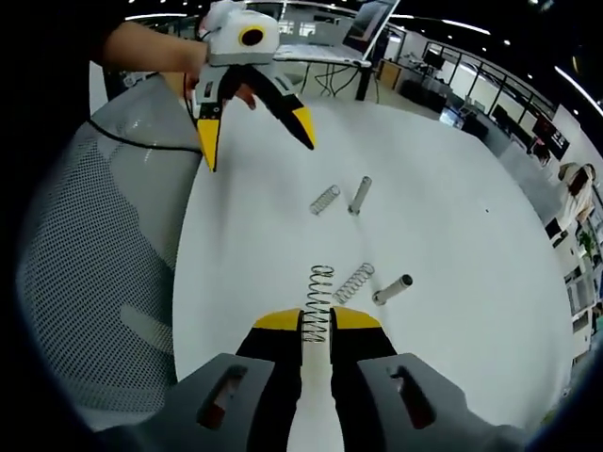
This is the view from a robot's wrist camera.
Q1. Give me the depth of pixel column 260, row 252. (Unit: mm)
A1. 208 mm.

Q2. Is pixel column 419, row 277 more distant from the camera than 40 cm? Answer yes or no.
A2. No.

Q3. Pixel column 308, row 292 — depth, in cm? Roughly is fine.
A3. 19 cm.

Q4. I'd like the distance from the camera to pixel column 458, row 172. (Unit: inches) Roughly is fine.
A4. 16 in.

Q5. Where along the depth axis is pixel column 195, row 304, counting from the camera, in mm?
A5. 162 mm.

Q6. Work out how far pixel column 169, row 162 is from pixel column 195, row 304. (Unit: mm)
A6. 205 mm.

